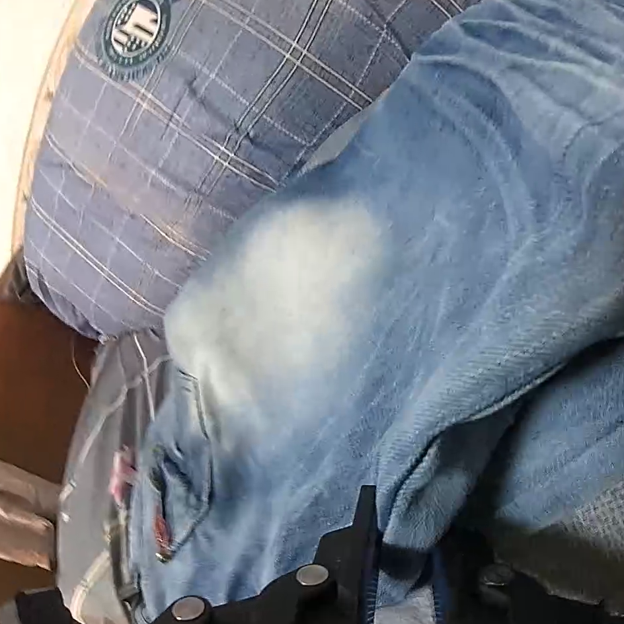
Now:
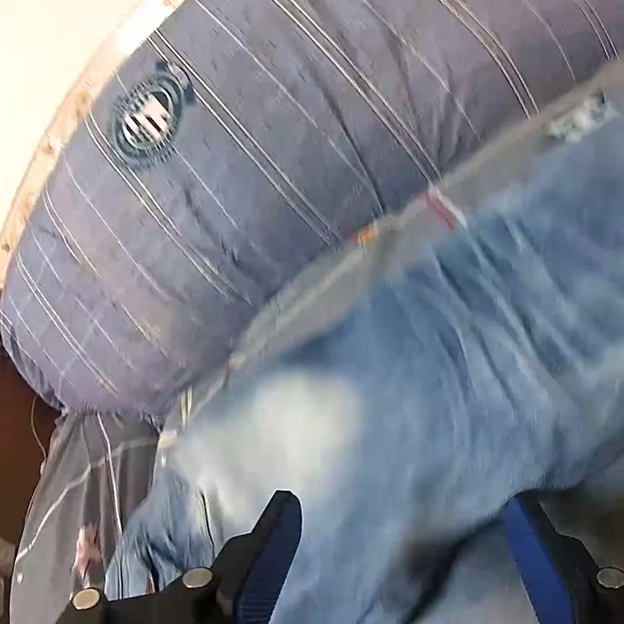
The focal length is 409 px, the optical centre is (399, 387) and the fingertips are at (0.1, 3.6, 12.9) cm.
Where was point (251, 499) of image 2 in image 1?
[252, 381]
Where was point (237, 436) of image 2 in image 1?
[228, 301]
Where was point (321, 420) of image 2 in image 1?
[329, 257]
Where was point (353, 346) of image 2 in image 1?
[366, 158]
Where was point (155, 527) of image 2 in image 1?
[167, 435]
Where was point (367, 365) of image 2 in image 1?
[384, 172]
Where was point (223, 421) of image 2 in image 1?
[212, 285]
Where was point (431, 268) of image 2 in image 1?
[451, 32]
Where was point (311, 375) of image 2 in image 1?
[313, 205]
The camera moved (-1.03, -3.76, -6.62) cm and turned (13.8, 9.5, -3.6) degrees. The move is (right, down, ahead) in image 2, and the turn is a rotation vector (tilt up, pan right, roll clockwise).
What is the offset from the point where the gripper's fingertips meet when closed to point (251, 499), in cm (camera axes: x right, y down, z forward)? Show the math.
In image 1: (252, 381)
Lens distortion: noticeable, but triangulation still works here
With the camera's turn undone = (252, 381) rotated by (-13.8, -9.5, 3.6) degrees = (162, 472)
Parallax in x = 162 - 251 = -89 px
Pixels from centre = 162 - 399 = -237 px
Depth = (focal length * move right - pixels from centre * move ahead) / parallax = (409 * (-1.03) - (-237) * (-6.62)) / (-89) = (-421.27 - 1568.94) / (-89) = -1990.21 / (-89) = 22.4 cm
Right of the camera ~ -8.7 cm
Down from the camera ~ 6.6 cm
From the fingertips = (right, down, depth) - fingertips = (-8.7, 6.6, 22.4) - (0.1, 3.6, 12.9) = (-8.8, 3.0, 9.5) cm
If I closed now, would that point be between the fingertips? no
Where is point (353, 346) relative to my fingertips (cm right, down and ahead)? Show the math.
In image 1: (366, 158)
Lens distortion: too large to triangulate
Depth by eye ~ 22.6 cm
Right of the camera = (x - centre x) * depth / focal length = (353 - 399) * 22.6 / 409 = -2.5 cm
Down from the camera = (y - centre y) * depth / focal length = (346 - 387) * 22.6 / 409 = -2.3 cm
From the fingertips = (right, down, depth) - fingertips = (-2.5, -2.3, 22.6) - (0.1, 3.6, 12.9) = (-2.6, -5.9, 9.7) cm
If I closed now, would that point be between the fingertips? no
